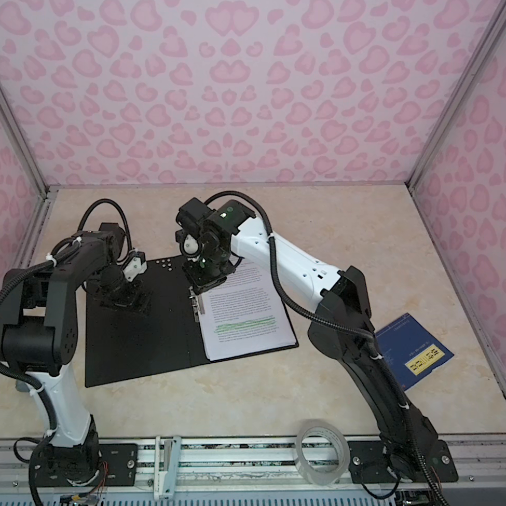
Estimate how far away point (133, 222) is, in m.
1.142
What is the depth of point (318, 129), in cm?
111.6
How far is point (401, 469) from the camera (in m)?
0.666
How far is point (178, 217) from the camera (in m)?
0.762
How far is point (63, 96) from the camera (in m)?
1.017
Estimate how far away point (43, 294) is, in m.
0.555
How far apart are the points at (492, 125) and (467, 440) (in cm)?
71.2
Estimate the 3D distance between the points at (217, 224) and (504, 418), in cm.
74.4
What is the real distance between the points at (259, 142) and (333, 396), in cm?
69.3
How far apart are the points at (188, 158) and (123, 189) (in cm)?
23.1
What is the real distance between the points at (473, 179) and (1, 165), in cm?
124.8
